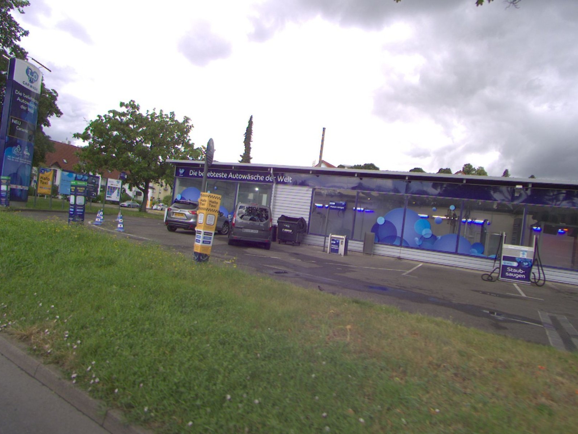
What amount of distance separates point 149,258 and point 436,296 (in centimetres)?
662

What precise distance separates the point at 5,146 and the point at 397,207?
20.7 meters

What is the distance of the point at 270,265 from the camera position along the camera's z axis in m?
10.5

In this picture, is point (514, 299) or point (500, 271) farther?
point (500, 271)

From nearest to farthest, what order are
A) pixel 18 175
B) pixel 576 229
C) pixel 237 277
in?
pixel 237 277
pixel 576 229
pixel 18 175

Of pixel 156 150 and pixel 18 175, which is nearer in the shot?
pixel 18 175

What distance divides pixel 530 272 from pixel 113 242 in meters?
13.8

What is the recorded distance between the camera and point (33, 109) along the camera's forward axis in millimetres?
20474

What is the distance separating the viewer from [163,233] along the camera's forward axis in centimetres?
1677

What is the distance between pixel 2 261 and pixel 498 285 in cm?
1356

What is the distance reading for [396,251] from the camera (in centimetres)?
1716

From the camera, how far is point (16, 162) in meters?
19.2

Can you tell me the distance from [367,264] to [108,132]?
31.2m

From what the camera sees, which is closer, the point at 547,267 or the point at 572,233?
the point at 547,267

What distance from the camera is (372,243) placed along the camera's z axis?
17.4m

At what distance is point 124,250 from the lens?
7.74 meters

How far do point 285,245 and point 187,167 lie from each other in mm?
9232

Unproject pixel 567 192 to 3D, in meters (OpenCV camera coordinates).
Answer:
(11.44, -0.97, 14.22)

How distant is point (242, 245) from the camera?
1628cm

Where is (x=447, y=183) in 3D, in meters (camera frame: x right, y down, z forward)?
(7.36, -1.49, 16.33)

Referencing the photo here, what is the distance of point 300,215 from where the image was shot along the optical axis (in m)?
19.7

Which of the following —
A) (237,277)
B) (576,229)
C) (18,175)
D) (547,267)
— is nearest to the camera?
(237,277)

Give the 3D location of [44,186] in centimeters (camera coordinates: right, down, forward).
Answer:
(-1475, -174, 2229)
